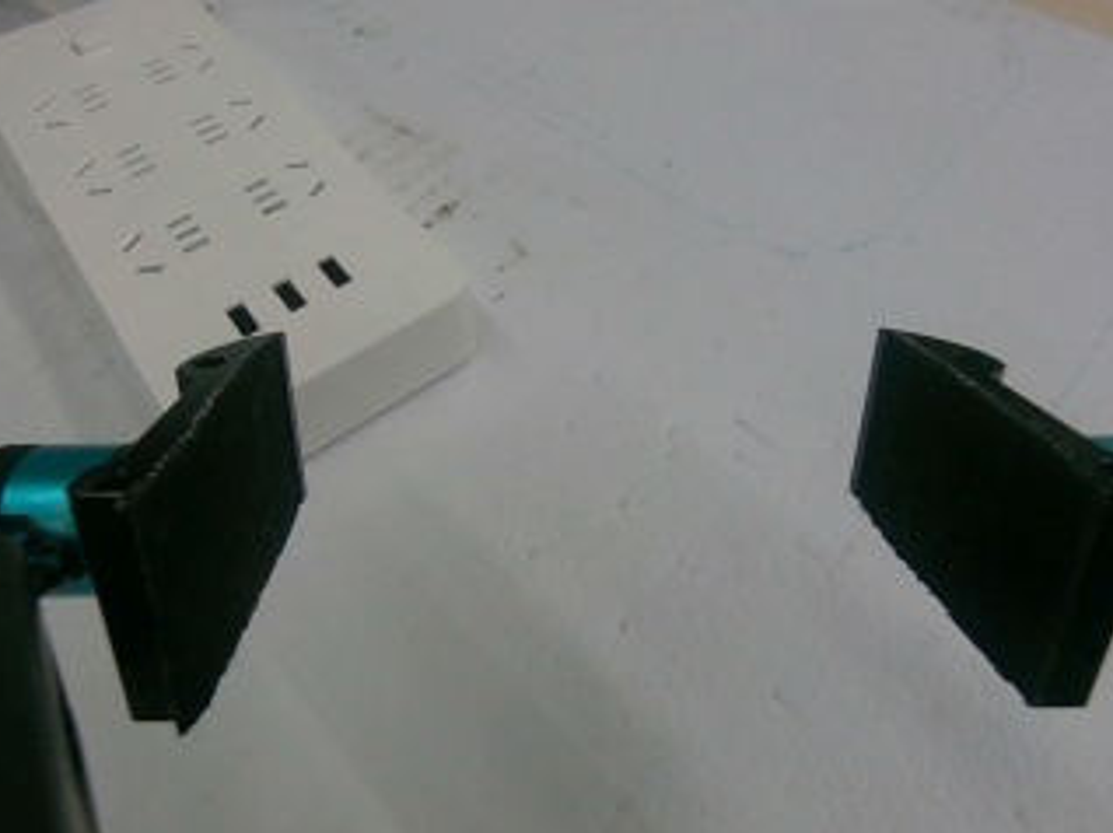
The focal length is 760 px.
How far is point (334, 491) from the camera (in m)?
0.207
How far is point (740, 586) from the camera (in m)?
0.190
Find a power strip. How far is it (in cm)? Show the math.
Location: (236, 236)
Edges: (90, 280), (335, 136)
Span in pixels = sqrt((335 - 90)**2 + (280 - 136)**2) = 284 px
True span ~ 8.6 cm
Depth = focal length * true span / span in pixels = 760 * 8.6 / 284 = 23.0 cm
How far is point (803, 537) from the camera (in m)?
0.196
